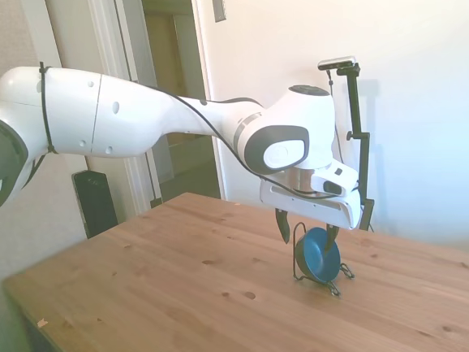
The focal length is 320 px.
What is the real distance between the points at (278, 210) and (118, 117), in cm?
39.8
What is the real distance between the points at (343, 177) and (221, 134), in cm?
22.8
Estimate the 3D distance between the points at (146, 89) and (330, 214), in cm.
38.8
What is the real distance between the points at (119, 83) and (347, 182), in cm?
38.9
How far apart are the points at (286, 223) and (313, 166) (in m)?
0.179
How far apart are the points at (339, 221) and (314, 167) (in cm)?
11.9
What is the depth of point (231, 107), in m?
0.571
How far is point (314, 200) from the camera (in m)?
0.598
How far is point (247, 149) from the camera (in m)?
0.487
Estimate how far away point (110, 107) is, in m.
0.382
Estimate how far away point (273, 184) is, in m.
0.638
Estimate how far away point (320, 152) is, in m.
0.537
